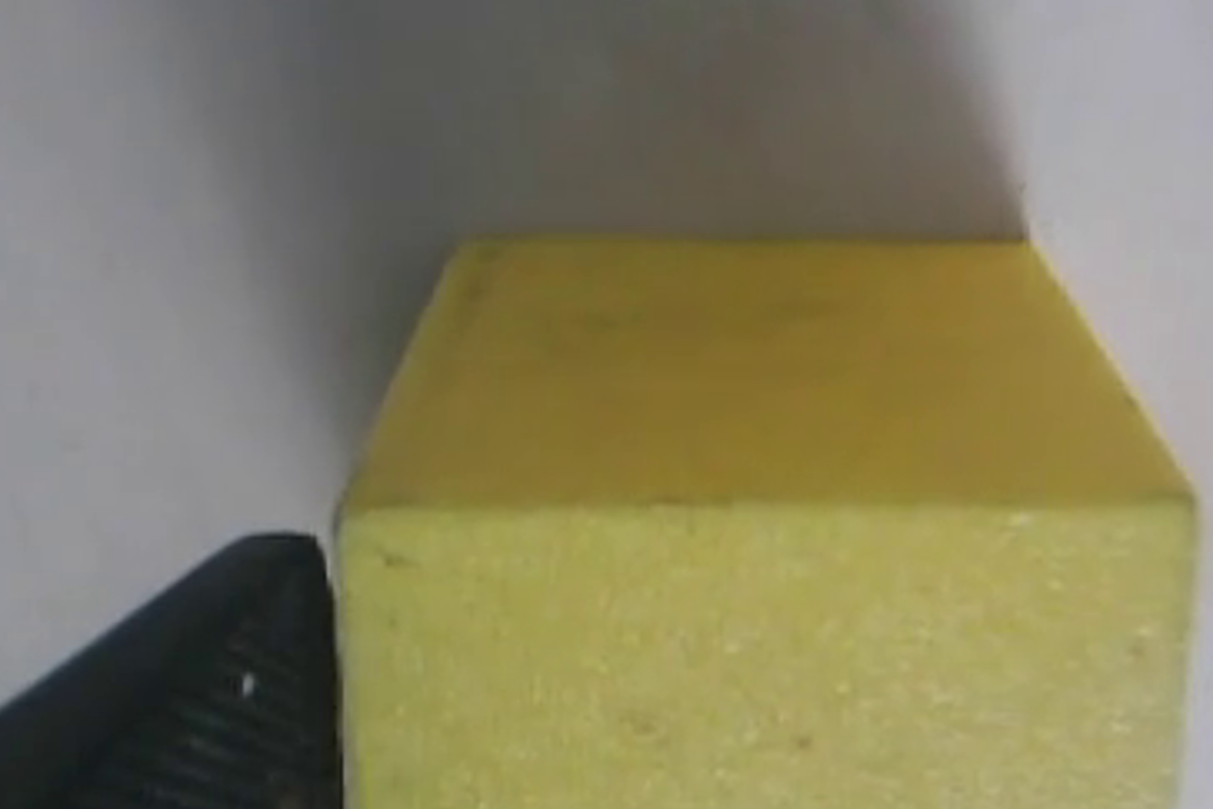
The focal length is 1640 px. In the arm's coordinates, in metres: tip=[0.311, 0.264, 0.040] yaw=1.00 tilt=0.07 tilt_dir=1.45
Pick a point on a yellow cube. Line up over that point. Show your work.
Yellow cube: at (768, 737)
Where the gripper would land: (876, 648)
Gap right in the picture ~ -0.007 m
Gap up in the picture ~ -0.003 m
Picture right, in the arm's axes = (cos(yaw), sin(yaw)) = (cos(1.00), sin(1.00)) = (0.540, 0.841)
Picture up, in the arm's axes = (-sin(yaw), cos(yaw)) = (-0.841, 0.540)
Move = gap right * picture right + gap up * picture up = -0.007 * (0.540, 0.841) + (-0.003) * (-0.841, 0.540) = (-0.001, -0.008) m
Target = tip + move = (0.311, 0.264) + (-0.001, -0.008) = (0.310, 0.256) m
Length of the move = sqrt((-0.001)**2 + (-0.008)**2) = 0.008 m
Lined up before moving (within 0.02 m)? 0.008 < 0.02, so yes
